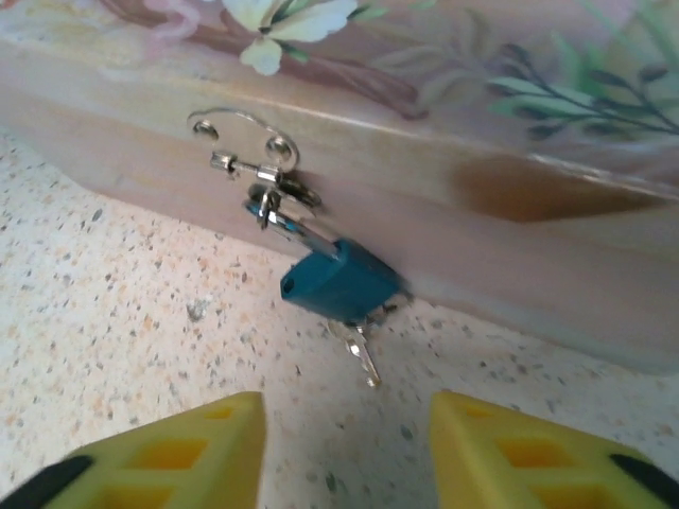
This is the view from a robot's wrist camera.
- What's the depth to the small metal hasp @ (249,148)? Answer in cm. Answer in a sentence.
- From the viewpoint of this photo, the small metal hasp @ (249,148) is 7.9 cm away.
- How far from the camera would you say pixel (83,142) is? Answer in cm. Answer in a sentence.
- The estimated depth of pixel (83,142) from the camera is 11.9 cm.
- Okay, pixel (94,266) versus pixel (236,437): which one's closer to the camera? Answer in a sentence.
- Looking at pixel (94,266) and pixel (236,437), what sits nearer the lens is pixel (236,437).
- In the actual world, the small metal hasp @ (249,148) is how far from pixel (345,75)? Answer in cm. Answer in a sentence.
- Measured in 3D, the distance from the small metal hasp @ (249,148) to pixel (345,75) is 2.3 cm.
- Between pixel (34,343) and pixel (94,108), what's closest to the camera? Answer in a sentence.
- Depth-wise, of pixel (34,343) and pixel (94,108), the nearer is pixel (94,108).
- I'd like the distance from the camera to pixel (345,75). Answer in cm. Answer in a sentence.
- The camera depth at pixel (345,75) is 6.9 cm.
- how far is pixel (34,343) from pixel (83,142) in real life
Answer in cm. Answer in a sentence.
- The distance from pixel (83,142) to pixel (34,343) is 8.0 cm.
